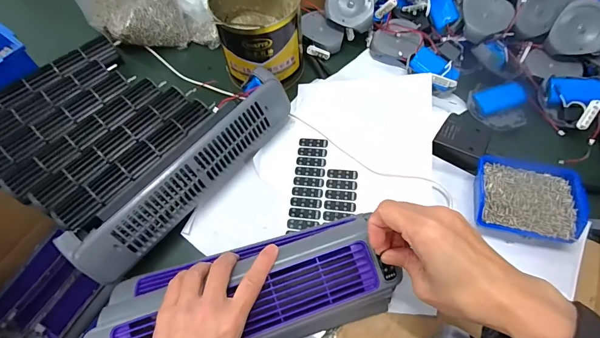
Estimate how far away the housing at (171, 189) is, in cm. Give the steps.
Edges: (76, 268), (285, 92)
True size ≈ 33.9 cm
Apparent size = √((285 − 76)² + (268 − 92)²) = 273 px
Focal length ≈ 360 px
Distance = focal length × true size ÷ apparent size = 360 × 33.9 ÷ 273 = 44.7 cm
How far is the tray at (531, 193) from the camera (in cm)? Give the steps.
Edges: (474, 190), (589, 210)
True size ≈ 13.7 cm
Apparent size = √((589 − 474)² + (210 − 190)²) = 117 px
Distance = focal length × true size ÷ apparent size = 360 × 13.7 ÷ 117 = 42.2 cm
